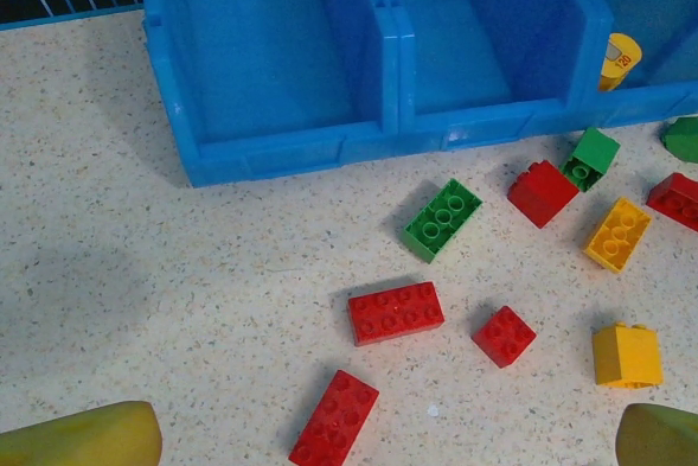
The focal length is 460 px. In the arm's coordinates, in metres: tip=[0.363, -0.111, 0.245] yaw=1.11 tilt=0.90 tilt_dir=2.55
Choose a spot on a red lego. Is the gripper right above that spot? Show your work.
Red lego: at (322, 448)
Spot straight below the gripper: (333, 450)
Offset right in the picture ≈ -0.006 m
Offset up in the picture ≈ 0.001 m
Picture right, in the arm's axes = (cos(yaw), sin(yaw)) = (cos(1.11), sin(1.11)) = (0.445, 0.896)
Picture up, in the arm's axes = (-sin(yaw), cos(yaw)) = (-0.896, 0.445)
Move = offset right × picture right + offset up × picture up = -0.006 × (0.445, 0.896) + 0.001 × (-0.896, 0.445) = (-0.004, -0.005) m
New position = tip + move = (0.363, -0.111) + (-0.004, -0.005) = (0.359, -0.116) m
Length of the move = √((-0.004)² + (-0.005)²) = 0.006 m
Lined up (within 0.02 m)? 0.006 < 0.02, so yes
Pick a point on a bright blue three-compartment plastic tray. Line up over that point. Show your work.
Bright blue three-compartment plastic tray: at (290, 75)
Spot straight below the gripper: (333, 450)
Offset right in the picture ≈ -0.051 m
Offset up in the picture ≈ 0.310 m
Picture right, in the arm's axes = (cos(yaw), sin(yaw)) = (cos(1.11), sin(1.11)) = (0.445, 0.896)
Picture up, in the arm's axes = (-sin(yaw), cos(yaw)) = (-0.896, 0.445)
Move = offset right × picture right + offset up × picture up = -0.051 × (0.445, 0.896) + 0.310 × (-0.896, 0.445) = (-0.300, 0.092) m
New position = tip + move = (0.363, -0.111) + (-0.300, 0.092) = (0.063, -0.019) m
Length of the move = √((-0.300)² + 0.092²) = 0.314 m
Lined up before moving (within 0.02 m)? 0.314 ≥ 0.02, so no
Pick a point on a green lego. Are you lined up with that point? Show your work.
Green lego: at (439, 223)
Spot straight below the gripper: (333, 450)
Offset right in the picture ≈ 0.072 m
Offset up in the picture ≈ 0.160 m
Picture right, in the arm's axes = (cos(yaw), sin(yaw)) = (cos(1.11), sin(1.11)) = (0.445, 0.896)
Picture up, in the arm's axes = (-sin(yaw), cos(yaw)) = (-0.896, 0.445)
Move = offset right × picture right + offset up × picture up = 0.072 × (0.445, 0.896) + 0.160 × (-0.896, 0.445) = (-0.111, 0.136) m
New position = tip + move = (0.363, -0.111) + (-0.111, 0.136) = (0.252, 0.025) m
Length of the move = √((-0.111)² + 0.136²) = 0.176 m
Lined up (within 0.02 m)? 0.176 ≥ 0.02, so no
